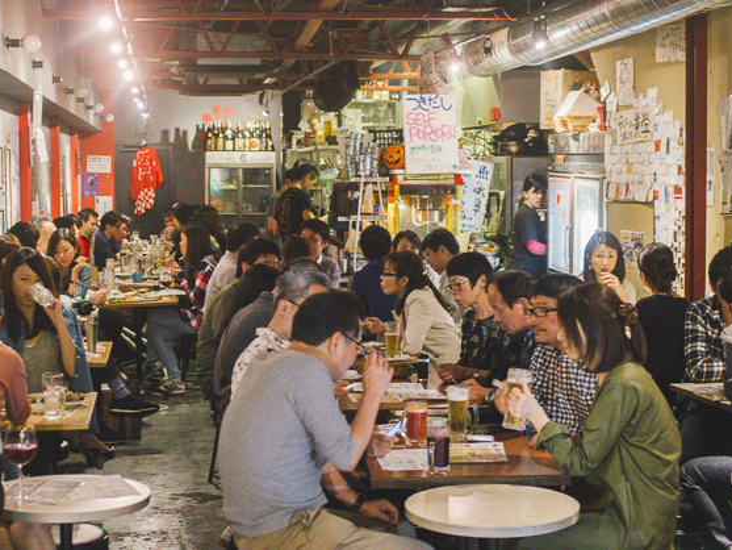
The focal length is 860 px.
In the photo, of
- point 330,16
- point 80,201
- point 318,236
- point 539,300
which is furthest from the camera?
point 80,201

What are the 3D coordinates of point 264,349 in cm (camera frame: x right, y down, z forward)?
(-43, 32, 368)

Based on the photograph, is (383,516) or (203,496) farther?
(203,496)

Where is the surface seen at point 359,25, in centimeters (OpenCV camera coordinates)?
(-9, -345, 1189)

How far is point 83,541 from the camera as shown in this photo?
3.40 metres

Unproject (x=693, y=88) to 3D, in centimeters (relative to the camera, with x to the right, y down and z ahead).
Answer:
(264, -150, 695)

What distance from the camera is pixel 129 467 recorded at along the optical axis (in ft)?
20.3

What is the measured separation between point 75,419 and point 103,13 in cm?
536

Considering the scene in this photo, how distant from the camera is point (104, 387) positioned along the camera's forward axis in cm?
682

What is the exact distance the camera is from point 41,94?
9.73 m

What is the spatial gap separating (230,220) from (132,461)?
39.9 ft

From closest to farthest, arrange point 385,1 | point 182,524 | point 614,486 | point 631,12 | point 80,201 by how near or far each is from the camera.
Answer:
point 614,486 → point 182,524 → point 631,12 → point 385,1 → point 80,201

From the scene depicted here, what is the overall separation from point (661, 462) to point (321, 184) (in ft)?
39.0

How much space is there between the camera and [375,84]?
15.0 metres

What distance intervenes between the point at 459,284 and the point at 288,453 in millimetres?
2500

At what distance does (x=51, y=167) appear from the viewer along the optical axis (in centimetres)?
1316

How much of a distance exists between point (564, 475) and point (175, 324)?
6.12m

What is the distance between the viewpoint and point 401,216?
1014cm

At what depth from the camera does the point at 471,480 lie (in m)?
3.07

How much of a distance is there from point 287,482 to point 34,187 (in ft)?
31.2

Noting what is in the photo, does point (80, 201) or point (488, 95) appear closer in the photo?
point (488, 95)

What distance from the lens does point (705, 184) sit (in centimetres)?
682
